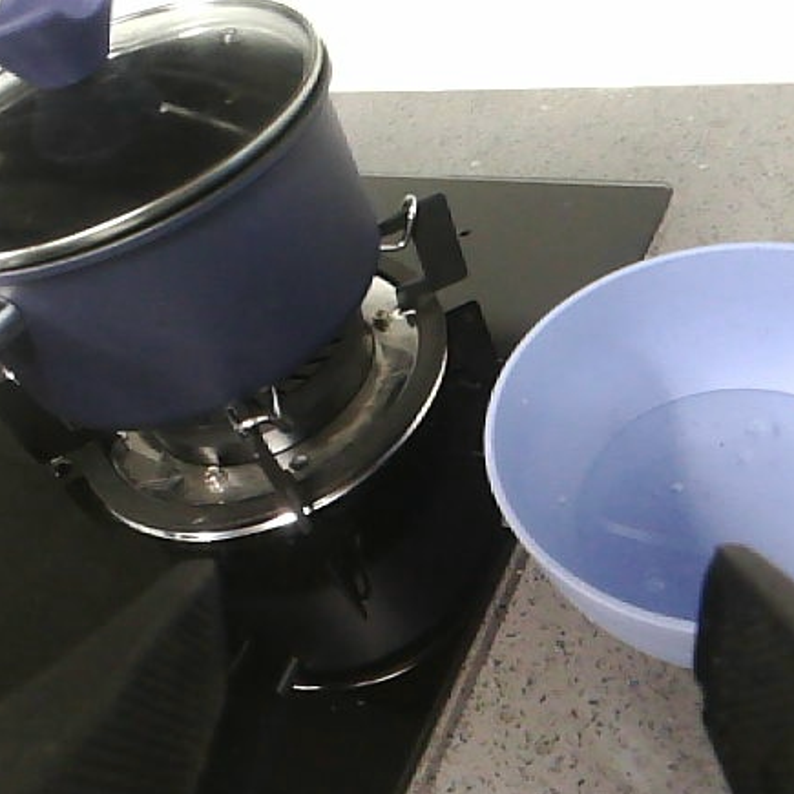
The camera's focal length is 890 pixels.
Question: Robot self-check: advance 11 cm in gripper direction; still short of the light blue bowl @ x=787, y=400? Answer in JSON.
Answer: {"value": true}

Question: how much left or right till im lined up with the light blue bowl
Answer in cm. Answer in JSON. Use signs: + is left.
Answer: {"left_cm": -11.7}

